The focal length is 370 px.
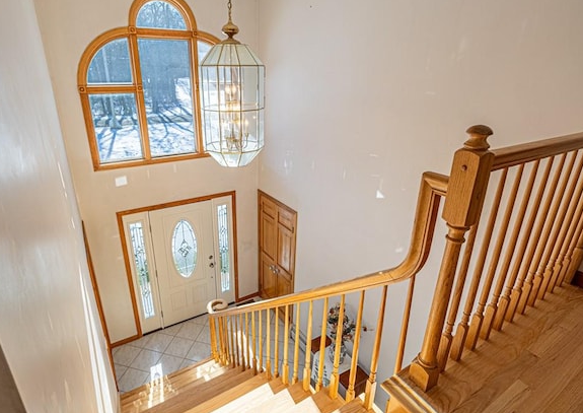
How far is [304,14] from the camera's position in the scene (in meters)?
4.08

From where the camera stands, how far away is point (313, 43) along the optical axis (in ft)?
13.2

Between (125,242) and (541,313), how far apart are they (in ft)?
15.3

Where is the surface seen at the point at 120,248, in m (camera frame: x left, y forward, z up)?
(2.27, 4.93, -0.55)

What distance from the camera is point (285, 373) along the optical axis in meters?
2.69

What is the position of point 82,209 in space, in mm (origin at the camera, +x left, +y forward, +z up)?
(2528, 4506, -37)

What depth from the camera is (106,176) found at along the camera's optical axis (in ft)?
14.9

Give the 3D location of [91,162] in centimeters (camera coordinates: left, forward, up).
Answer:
(236, 440, 52)

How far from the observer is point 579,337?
1.68 m

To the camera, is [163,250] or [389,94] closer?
[389,94]

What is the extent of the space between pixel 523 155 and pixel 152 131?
14.5 ft

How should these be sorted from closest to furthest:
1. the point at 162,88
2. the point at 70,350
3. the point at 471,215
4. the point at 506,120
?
the point at 471,215, the point at 70,350, the point at 506,120, the point at 162,88

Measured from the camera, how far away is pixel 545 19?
2200 mm

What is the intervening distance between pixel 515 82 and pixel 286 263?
3692 millimetres

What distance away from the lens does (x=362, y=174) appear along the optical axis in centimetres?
370

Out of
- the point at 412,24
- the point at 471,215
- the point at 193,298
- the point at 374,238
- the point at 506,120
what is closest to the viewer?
the point at 471,215

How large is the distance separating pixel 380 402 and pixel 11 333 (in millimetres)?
4126

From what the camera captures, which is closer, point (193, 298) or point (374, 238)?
point (374, 238)

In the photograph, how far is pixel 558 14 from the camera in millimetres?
2143

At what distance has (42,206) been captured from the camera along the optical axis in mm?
1297

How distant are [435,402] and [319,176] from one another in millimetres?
3184

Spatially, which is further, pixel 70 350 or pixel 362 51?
pixel 362 51

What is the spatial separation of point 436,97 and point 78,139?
3809 millimetres
